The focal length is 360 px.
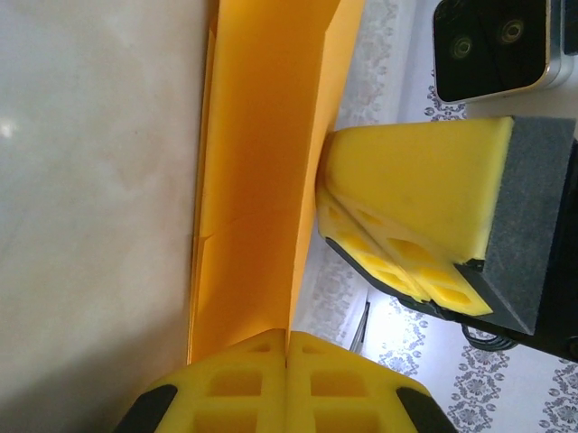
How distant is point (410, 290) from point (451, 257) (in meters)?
0.037

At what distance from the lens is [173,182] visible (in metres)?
0.068

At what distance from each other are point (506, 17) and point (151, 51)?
0.427 ft

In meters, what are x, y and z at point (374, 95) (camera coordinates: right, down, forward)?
(0.072, -0.099, 0.280)

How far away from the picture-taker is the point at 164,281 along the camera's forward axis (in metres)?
0.070

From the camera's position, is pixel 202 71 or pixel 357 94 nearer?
pixel 202 71

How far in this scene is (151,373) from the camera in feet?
0.235

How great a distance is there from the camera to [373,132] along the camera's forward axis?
0.081 metres

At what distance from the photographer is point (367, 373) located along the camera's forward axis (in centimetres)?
6.9

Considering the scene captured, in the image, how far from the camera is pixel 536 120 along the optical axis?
81 mm

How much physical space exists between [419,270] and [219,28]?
0.073m

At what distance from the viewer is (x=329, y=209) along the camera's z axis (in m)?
0.092

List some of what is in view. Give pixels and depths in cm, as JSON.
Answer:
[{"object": "paper", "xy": [261, 171], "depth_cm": 8.3}]

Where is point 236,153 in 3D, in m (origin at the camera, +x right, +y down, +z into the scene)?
(-0.010, -0.015, 0.079)

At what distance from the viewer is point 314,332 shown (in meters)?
0.223

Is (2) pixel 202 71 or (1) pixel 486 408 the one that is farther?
(1) pixel 486 408

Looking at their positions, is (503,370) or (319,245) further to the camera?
(503,370)

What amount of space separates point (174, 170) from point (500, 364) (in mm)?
688
